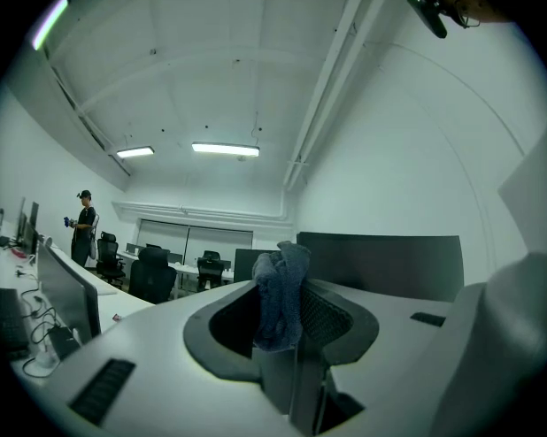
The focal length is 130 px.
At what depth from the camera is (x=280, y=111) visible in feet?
6.095

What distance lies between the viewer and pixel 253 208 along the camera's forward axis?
3208 millimetres

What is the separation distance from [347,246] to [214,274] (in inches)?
105.22

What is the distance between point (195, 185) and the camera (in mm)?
3194

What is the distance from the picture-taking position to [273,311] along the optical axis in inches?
3.65

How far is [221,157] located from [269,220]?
1.839 metres

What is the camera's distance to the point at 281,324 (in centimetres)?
9.2

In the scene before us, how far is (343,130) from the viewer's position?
144.0 cm

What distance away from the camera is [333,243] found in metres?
0.140

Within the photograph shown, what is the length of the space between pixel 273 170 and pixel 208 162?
1.618 meters

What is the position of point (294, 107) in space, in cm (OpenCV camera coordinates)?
(32.6, -179.3, 176.8)

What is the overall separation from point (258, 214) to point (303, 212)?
3.293 feet

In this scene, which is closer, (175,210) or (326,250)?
(326,250)

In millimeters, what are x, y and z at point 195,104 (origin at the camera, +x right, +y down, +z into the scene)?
(-1354, -1938, 1682)

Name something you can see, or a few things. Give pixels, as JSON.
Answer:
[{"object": "dark blue-grey cloth", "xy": [279, 295]}]

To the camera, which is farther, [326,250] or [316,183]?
[316,183]

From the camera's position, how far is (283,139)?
239.7 cm
